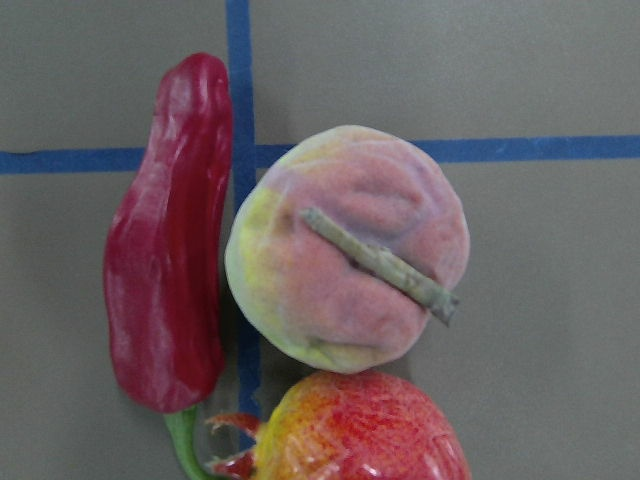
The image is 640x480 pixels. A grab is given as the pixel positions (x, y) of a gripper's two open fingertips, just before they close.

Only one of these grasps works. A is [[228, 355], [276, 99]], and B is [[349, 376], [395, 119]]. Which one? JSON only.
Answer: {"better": "B", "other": "slips"}

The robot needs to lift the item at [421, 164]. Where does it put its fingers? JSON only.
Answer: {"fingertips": [[248, 331], [444, 157]]}

